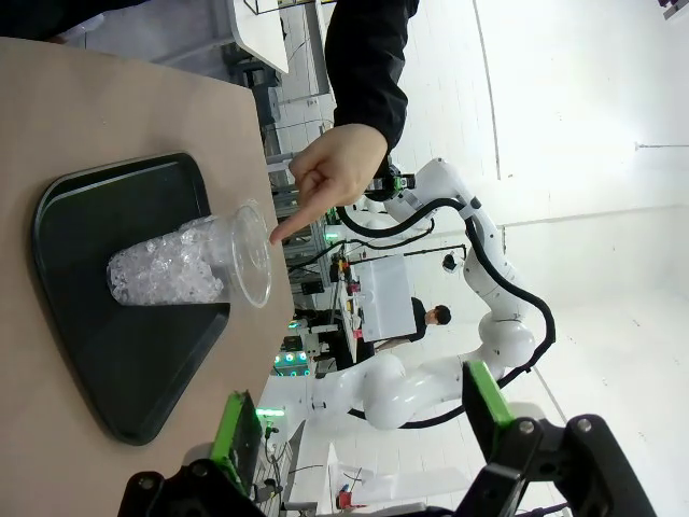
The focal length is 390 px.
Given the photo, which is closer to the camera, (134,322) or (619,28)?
(134,322)

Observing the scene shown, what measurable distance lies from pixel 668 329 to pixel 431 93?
3.507 m

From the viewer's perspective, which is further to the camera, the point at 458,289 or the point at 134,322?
the point at 458,289

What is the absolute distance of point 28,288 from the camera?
0.224 metres

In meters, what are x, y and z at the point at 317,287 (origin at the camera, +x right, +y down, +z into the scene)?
(-0.245, 0.059, 2.647)

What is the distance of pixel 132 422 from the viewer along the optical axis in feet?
1.086

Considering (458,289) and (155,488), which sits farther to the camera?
(458,289)

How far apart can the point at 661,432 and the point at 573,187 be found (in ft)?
8.508

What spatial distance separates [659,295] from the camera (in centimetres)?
364.0

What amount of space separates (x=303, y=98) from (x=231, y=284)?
3.562 metres

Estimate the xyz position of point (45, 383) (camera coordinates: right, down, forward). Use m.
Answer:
(-0.241, 0.083, 0.229)

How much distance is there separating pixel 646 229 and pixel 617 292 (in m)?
0.835

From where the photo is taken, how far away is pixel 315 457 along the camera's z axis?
326.9cm

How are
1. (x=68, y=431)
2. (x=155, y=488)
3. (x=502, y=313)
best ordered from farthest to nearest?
(x=502, y=313) → (x=68, y=431) → (x=155, y=488)

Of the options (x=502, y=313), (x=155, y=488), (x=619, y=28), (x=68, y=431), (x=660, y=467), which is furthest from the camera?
(x=619, y=28)

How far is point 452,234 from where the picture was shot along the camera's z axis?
3.981 m

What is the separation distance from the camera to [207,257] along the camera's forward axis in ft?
0.988

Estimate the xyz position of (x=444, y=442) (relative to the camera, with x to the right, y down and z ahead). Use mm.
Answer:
(795, 1424, 3116)

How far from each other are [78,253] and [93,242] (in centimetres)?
2.6

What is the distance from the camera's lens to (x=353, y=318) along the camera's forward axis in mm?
2872

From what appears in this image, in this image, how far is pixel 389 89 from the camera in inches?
15.73

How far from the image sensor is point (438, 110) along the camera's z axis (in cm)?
360.4

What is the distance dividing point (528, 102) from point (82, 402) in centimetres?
413.7
